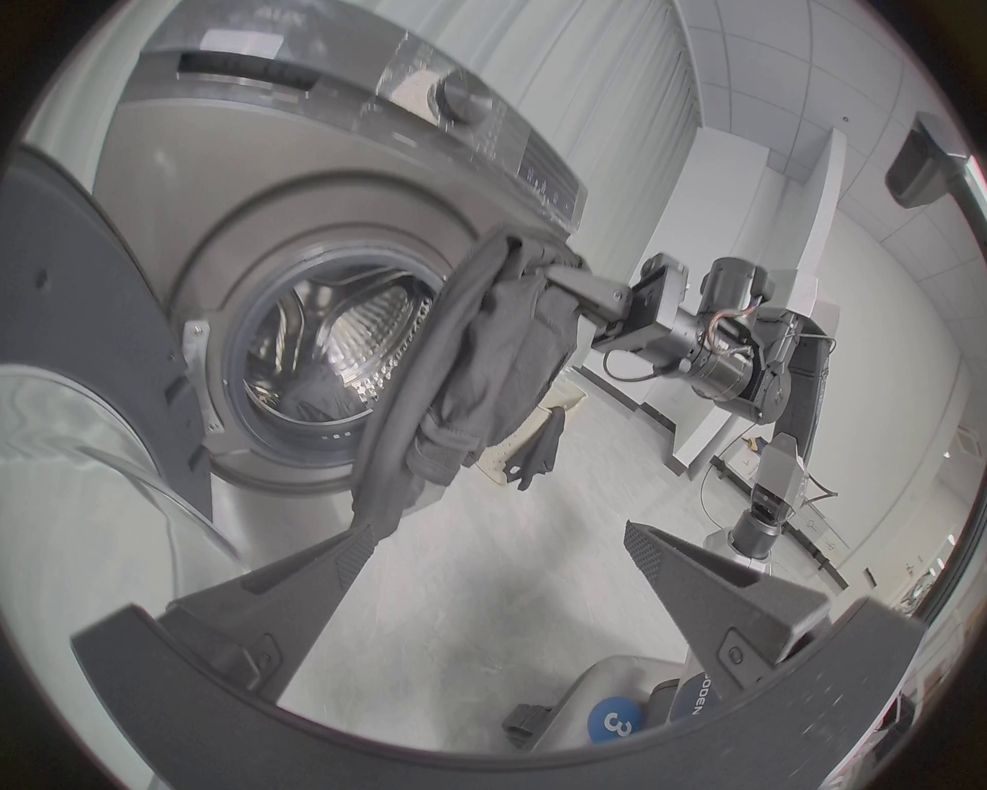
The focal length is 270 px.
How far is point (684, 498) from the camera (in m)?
1.342
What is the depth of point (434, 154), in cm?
19.8
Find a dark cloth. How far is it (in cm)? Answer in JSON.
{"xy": [491, 346], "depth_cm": 17.2}
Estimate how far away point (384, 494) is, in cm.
20.4
